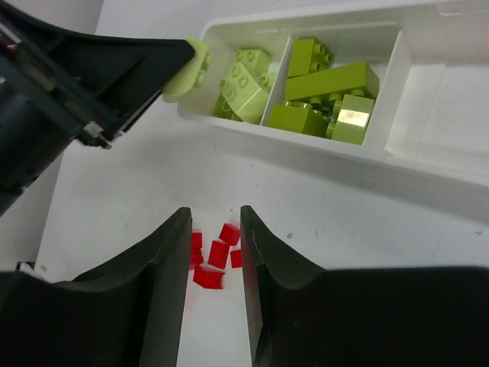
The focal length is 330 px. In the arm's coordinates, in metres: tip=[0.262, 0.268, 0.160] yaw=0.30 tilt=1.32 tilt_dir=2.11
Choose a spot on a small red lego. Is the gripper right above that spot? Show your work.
Small red lego: pixel (218, 256)
Spot straight below the gripper: (341, 243)
Offset right in the image ≈ -0.118 m
Offset up in the image ≈ -0.001 m
Image right, in the arm's axes = (cos(yaw), sin(yaw)) = (cos(0.30), sin(0.30)) = (0.955, 0.296)
Image up, in the arm's axes = (-sin(yaw), cos(yaw)) = (-0.296, 0.955)
Move = offset right · image right + offset up · image up = -0.118 · (0.955, 0.296) + (-0.001) · (-0.296, 0.955) = (-0.112, -0.036) m
Target = tip + move = (0.262, 0.268) + (-0.112, -0.036) = (0.150, 0.232) m
Length of the move = √((-0.112)² + (-0.036)²) = 0.118 m
Lined up (within 0.02 m)? 0.118 ≥ 0.02, so no
